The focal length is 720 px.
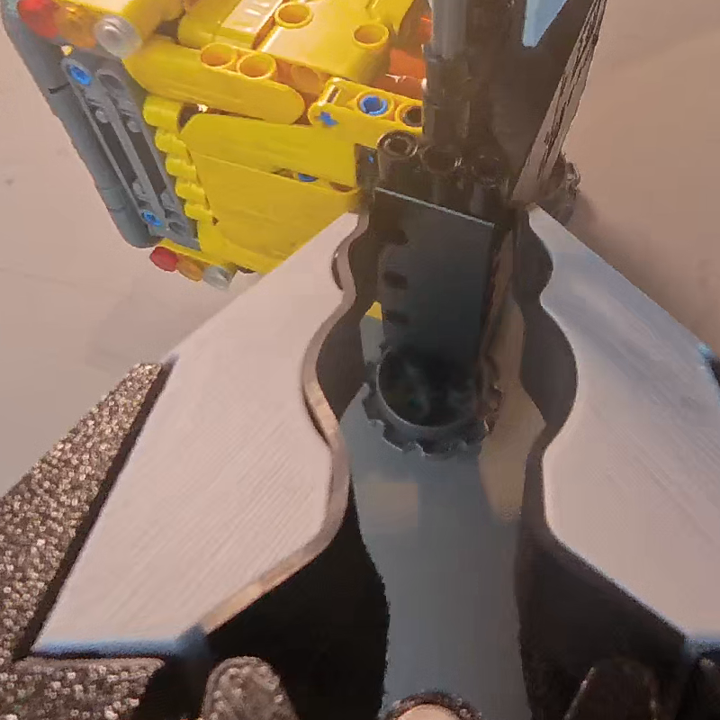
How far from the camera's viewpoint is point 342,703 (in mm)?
180

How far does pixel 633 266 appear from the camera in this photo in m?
0.22

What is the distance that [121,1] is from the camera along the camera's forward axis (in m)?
0.13

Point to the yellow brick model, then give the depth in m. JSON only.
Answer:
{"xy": [240, 25], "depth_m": 0.139}

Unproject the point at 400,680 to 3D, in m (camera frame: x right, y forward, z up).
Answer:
(0.011, 0.182, -0.075)

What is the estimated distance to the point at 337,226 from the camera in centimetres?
12.5

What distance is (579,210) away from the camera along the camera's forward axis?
0.768 feet

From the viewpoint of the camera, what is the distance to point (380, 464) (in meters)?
0.21

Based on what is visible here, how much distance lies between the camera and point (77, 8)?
13.5 centimetres

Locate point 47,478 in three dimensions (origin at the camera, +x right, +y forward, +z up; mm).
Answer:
(-33, 85, -12)

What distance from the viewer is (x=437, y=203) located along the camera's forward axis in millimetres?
126
